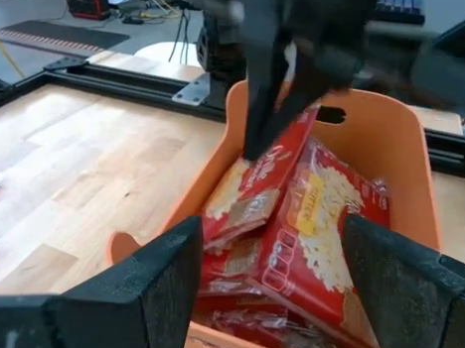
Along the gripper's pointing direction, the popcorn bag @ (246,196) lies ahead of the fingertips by 11.6 cm.
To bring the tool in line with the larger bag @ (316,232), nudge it right.
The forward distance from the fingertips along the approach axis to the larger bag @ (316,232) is 9.7 cm.
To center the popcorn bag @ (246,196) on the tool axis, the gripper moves 0.8 cm left and 3.8 cm down.
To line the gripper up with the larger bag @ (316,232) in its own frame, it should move 3.9 cm right and 5.6 cm down.
